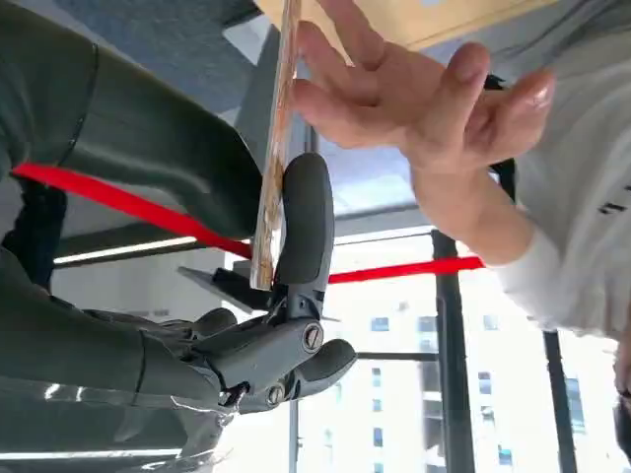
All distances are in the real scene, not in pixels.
distance between point (x=168, y=44) and point (x=358, y=415): 10 ft.
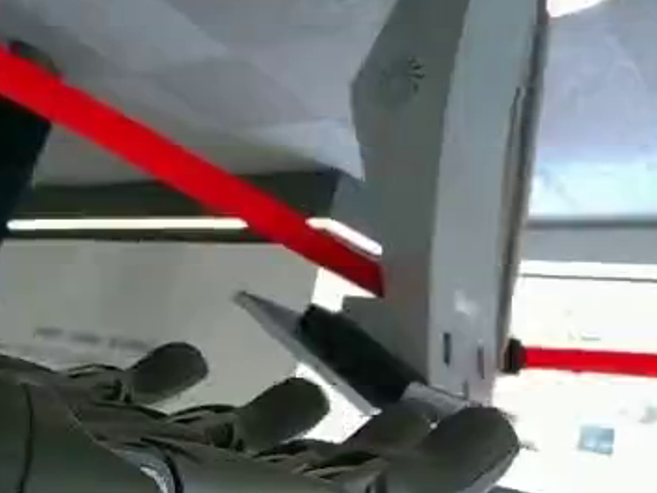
distance between point (x=82, y=116) and point (x=561, y=211): 9 ft.
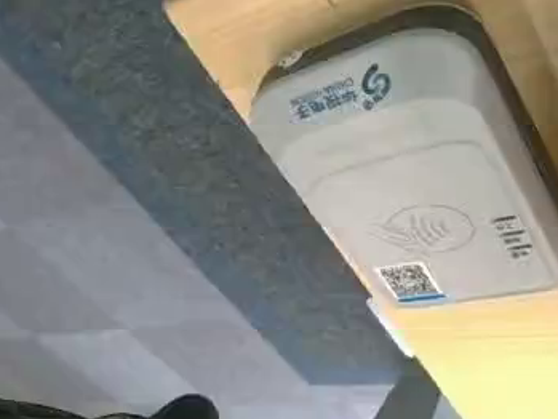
distance between point (x=159, y=139) and point (x=72, y=11): 1 ft.
